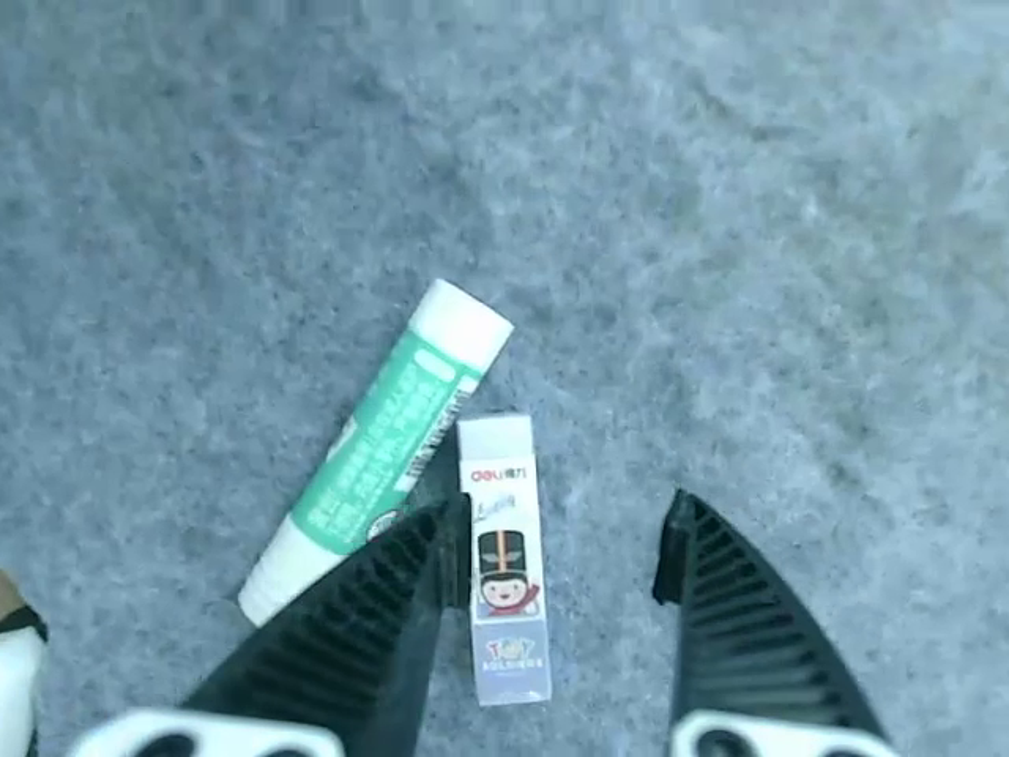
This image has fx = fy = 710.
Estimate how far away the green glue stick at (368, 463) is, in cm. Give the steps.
Actual size ~ 1.9 cm
Endpoints: (335, 442), (411, 490)
Size in the image = sqrt((411 - 335)**2 + (490 - 442)**2) = 90 px
Distance = focal length * actual size / size in the image = 710 * 1.9 / 90 = 15.0 cm
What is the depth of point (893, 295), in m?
0.16
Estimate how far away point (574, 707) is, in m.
0.16
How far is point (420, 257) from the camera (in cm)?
16.1
